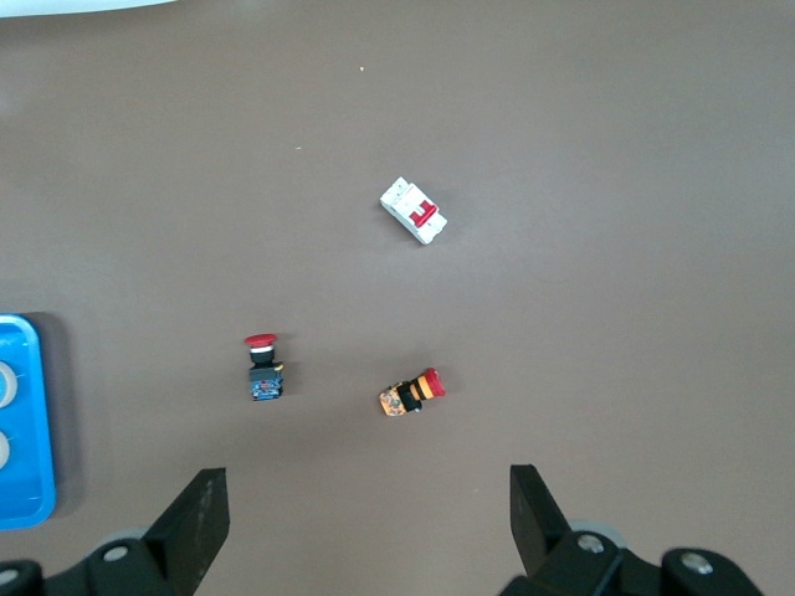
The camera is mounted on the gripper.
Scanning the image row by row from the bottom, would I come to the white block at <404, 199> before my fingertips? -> no
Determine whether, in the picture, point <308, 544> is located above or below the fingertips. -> below
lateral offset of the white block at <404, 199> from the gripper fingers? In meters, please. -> 0.019 right
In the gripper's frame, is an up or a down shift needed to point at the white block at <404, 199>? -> up
